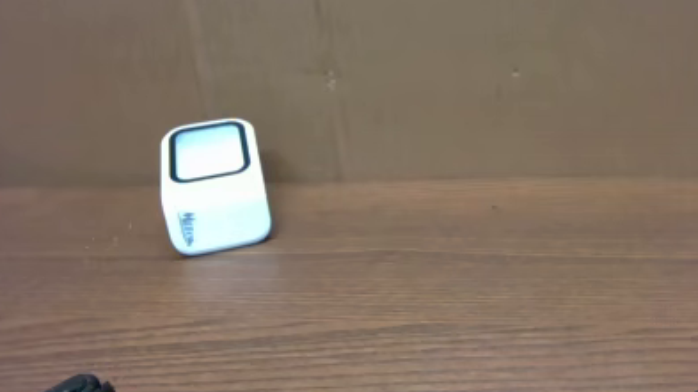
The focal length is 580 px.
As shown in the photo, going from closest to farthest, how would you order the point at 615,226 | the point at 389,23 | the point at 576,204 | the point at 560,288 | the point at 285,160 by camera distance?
the point at 560,288
the point at 615,226
the point at 576,204
the point at 389,23
the point at 285,160

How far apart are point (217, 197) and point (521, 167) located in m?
0.314

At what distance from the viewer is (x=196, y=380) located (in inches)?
15.38

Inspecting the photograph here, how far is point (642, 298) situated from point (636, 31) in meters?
0.272

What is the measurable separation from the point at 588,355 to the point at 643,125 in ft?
1.004

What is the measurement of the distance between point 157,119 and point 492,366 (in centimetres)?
49.7

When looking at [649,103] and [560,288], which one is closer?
[560,288]

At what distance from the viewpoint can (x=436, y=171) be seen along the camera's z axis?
0.635 meters

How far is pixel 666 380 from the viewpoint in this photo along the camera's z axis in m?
0.326

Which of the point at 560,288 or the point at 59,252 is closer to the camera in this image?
the point at 560,288

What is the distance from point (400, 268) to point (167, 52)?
366 mm

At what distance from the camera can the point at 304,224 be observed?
577 millimetres

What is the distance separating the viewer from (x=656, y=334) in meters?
0.361

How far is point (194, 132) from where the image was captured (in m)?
0.591

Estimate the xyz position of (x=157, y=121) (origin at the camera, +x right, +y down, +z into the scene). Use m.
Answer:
(-0.218, -0.086, 0.695)

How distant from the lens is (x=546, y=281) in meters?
0.433

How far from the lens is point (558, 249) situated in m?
0.473

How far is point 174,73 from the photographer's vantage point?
663mm

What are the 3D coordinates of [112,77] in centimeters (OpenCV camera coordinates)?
(-26.3, -13.5, 68.4)

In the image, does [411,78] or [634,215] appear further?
[411,78]

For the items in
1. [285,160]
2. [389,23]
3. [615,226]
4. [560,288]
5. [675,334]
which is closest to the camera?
[675,334]

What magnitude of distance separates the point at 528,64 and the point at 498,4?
0.067 m

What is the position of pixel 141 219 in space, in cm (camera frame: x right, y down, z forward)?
(-21.7, 2.4, 63.9)
